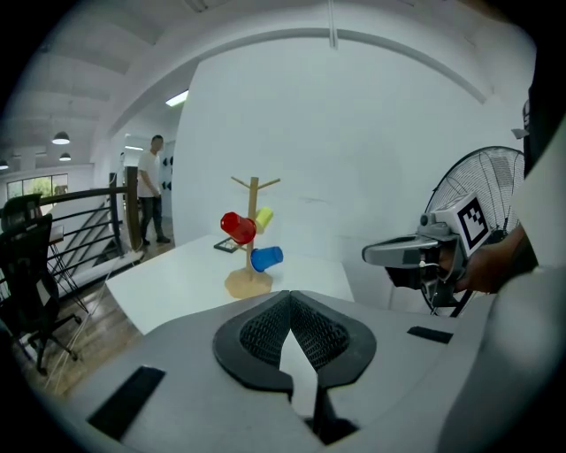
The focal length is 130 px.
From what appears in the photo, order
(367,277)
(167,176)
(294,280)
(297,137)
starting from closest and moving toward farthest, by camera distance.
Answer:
(294,280), (297,137), (367,277), (167,176)

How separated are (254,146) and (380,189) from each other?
25.88 inches

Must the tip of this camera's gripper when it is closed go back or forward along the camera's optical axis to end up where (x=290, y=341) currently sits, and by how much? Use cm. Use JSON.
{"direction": "forward", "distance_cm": 13.8}

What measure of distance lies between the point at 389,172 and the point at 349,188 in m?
0.213

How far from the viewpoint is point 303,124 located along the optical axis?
548 mm

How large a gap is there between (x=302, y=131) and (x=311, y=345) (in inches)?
28.46

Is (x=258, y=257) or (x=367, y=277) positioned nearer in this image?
(x=258, y=257)

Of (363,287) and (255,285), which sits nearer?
(255,285)

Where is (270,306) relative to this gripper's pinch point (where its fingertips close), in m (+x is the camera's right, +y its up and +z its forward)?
(-0.018, -0.001, -0.028)

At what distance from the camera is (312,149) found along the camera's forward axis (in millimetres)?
569

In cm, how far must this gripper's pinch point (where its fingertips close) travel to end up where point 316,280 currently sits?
42.8

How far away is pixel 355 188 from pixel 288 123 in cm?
45.3

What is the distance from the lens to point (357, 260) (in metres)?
0.631

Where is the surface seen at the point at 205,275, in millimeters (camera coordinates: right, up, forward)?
(-286, -180, 424)

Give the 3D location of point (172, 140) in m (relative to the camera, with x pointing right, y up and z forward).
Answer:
(-3.272, 2.498, 2.822)

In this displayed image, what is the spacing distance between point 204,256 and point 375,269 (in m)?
0.853

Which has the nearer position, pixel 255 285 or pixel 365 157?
pixel 255 285

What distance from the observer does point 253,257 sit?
371mm

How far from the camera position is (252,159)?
0.643 metres

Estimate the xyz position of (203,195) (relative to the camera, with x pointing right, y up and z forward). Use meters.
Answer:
(-0.511, 0.187, 0.757)

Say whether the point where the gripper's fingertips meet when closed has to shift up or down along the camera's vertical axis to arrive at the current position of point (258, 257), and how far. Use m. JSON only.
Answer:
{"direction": "down", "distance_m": 0.037}

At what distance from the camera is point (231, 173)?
0.686 metres

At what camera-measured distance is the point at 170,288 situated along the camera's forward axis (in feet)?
1.049

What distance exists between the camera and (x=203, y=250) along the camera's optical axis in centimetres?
58.4

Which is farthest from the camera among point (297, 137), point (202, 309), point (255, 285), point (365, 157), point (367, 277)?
point (367, 277)

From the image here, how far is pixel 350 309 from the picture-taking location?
0.232 ft

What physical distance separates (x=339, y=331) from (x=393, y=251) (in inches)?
5.41
